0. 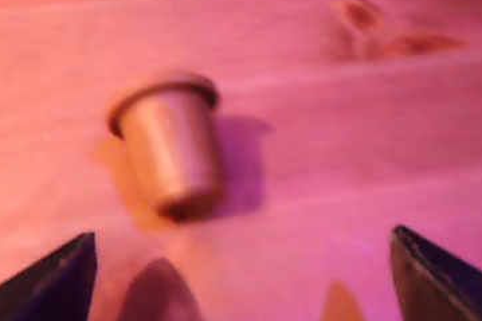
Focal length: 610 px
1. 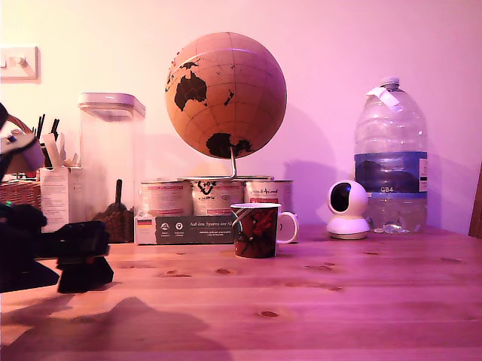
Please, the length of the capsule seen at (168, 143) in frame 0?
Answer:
I'd put the capsule seen at (168, 143) in frame 0 at 3.8 cm.
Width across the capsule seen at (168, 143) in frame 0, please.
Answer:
2.3 cm
